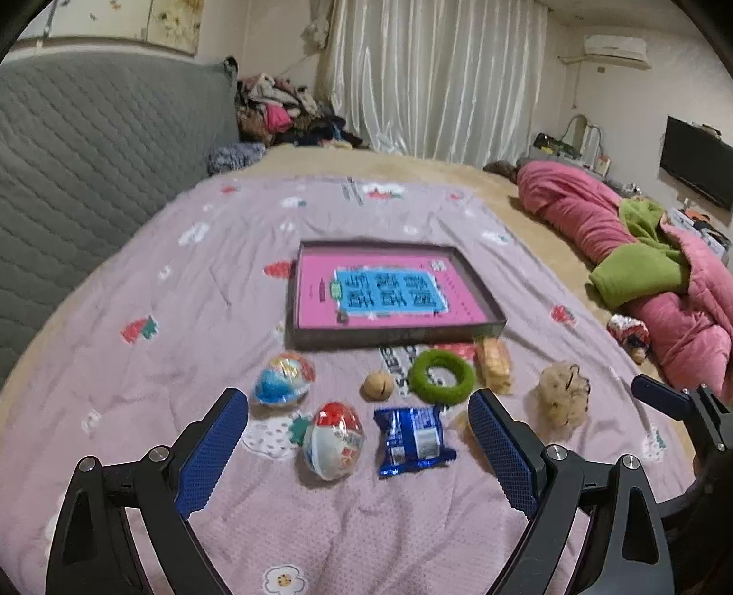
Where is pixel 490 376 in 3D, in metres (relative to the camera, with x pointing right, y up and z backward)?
(0.149, -0.093, -0.320)

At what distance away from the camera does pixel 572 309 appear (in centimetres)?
49.2

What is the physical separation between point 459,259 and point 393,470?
42.9 cm

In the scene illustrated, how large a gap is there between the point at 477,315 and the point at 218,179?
3.076ft

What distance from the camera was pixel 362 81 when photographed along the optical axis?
204.1 centimetres

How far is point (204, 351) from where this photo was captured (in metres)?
0.32

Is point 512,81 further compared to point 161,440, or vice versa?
point 512,81

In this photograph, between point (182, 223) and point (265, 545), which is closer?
point (265, 545)

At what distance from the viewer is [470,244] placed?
2.119 ft

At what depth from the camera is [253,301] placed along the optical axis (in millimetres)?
419

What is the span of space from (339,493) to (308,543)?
56mm

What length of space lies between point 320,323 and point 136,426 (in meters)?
0.28

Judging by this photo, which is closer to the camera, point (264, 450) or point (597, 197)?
point (264, 450)

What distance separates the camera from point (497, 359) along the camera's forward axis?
0.34 m

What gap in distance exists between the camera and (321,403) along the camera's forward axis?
0.30 meters

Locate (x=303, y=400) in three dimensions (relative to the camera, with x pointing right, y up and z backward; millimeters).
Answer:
(-67, -110, -297)

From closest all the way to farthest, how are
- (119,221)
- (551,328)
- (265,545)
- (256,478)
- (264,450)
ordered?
(265,545), (256,478), (264,450), (551,328), (119,221)

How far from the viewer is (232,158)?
110.2 cm

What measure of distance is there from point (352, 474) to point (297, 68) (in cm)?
288.2

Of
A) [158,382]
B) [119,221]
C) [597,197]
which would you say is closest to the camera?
[158,382]

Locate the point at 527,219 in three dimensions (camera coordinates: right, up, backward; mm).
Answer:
(589, 292, -934)

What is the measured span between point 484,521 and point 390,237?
0.54 m

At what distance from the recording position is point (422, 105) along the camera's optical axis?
2.25 m
